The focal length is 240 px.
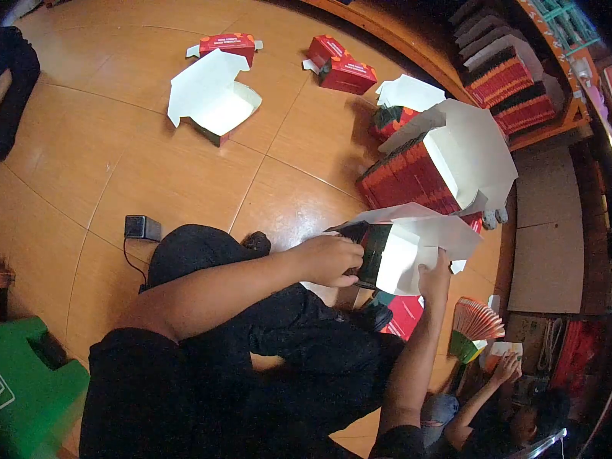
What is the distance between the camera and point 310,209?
0.642 m

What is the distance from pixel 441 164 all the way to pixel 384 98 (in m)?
0.293

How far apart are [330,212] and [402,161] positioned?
0.818 feet

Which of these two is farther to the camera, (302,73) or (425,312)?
(302,73)

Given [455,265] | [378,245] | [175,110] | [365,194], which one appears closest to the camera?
[378,245]

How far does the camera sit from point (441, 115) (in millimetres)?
423

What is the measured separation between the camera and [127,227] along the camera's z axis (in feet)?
1.258

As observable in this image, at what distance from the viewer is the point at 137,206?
499 mm

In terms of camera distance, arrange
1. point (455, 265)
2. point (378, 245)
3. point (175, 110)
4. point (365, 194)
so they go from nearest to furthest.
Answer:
point (378, 245) → point (175, 110) → point (365, 194) → point (455, 265)

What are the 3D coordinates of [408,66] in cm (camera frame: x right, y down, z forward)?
(52.1, -80.9, 88.1)

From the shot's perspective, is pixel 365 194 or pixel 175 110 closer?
pixel 175 110

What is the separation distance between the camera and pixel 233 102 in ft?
1.883

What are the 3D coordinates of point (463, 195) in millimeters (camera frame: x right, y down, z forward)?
(388, -85, 479)

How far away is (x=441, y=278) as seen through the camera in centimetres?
41.7

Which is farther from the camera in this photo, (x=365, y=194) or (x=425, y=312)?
(x=365, y=194)

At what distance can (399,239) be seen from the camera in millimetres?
530

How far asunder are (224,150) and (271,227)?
25.0cm

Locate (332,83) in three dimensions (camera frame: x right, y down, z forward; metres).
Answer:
(0.096, -0.514, 0.711)

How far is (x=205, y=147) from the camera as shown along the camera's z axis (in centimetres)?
57.6

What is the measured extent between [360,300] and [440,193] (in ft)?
1.320

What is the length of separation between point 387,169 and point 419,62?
0.798 metres

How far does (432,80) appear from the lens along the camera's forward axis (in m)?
0.897

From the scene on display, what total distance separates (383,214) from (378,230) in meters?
0.044
